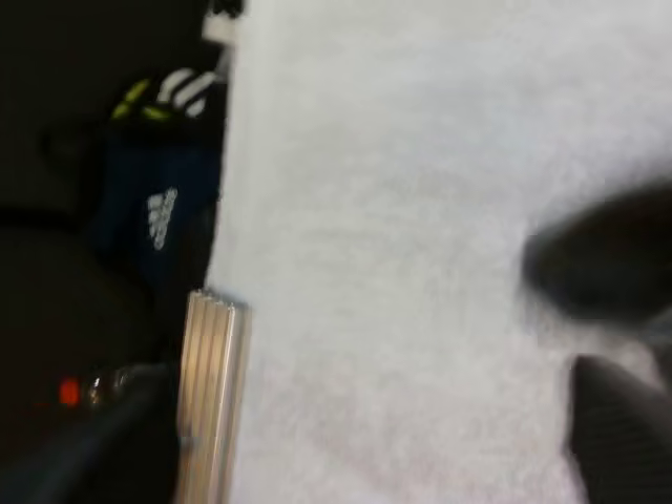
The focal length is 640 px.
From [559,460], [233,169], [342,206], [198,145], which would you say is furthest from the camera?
[198,145]

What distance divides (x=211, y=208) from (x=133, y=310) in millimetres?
346

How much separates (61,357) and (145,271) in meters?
0.222

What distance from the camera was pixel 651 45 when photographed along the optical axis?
249 millimetres

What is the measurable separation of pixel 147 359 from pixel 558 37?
100.3 centimetres

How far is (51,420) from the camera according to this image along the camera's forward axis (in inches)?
43.39

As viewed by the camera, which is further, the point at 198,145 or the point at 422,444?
the point at 198,145

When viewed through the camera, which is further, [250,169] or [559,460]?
[250,169]

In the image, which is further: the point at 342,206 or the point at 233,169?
the point at 233,169

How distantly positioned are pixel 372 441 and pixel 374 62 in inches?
8.85

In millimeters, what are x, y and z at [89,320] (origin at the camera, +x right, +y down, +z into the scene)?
(-437, 103, 1106)

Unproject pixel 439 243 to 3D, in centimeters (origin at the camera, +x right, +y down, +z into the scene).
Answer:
(5.0, -0.9, 33.6)

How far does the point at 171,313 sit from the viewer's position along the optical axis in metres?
0.960

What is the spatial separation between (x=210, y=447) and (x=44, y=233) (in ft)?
2.385

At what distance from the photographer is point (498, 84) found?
0.309m

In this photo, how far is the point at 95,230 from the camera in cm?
107.3

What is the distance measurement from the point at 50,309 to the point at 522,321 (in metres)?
0.975

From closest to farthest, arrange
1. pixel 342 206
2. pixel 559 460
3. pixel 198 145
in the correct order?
pixel 559 460 → pixel 342 206 → pixel 198 145

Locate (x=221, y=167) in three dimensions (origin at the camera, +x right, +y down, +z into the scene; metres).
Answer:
(-0.177, -0.135, 0.923)

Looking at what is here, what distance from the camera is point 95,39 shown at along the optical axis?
1.025m

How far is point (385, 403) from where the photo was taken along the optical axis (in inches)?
14.29

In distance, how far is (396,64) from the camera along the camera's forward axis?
14.58 inches

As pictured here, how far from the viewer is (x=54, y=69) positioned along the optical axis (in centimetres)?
101.4
